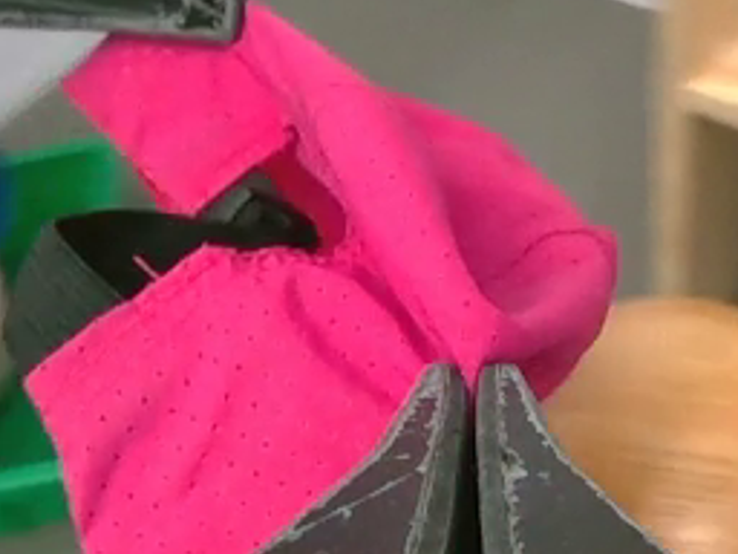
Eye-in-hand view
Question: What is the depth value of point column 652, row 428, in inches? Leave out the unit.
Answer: 12.9

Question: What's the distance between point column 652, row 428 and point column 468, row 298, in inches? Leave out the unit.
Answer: 7.3

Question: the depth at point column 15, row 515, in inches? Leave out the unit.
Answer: 23.8

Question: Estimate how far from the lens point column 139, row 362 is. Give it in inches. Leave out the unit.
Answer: 7.0

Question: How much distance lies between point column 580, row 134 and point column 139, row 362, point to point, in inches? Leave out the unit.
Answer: 23.6

